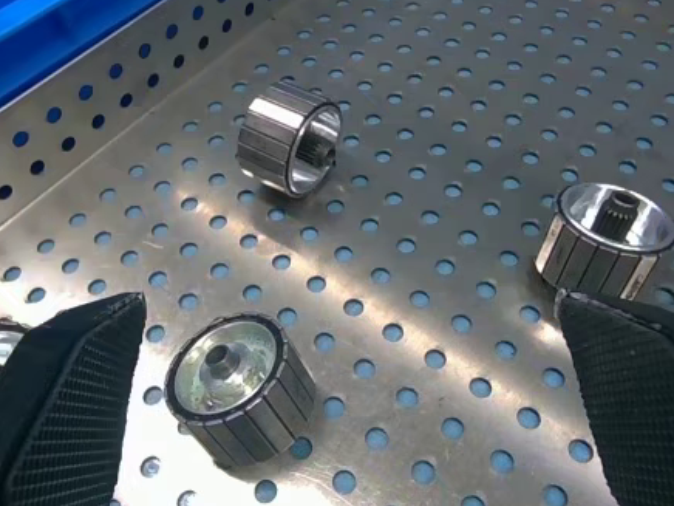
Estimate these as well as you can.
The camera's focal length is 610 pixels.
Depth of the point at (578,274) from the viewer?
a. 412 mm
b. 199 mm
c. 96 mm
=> b.
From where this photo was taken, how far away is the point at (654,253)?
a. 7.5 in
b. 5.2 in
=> a.
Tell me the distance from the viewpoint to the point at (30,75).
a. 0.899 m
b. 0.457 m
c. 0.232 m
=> c.
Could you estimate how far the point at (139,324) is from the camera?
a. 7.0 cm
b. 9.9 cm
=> b.
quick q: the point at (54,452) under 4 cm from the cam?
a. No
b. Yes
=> a.
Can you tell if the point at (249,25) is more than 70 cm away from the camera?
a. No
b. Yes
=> a.
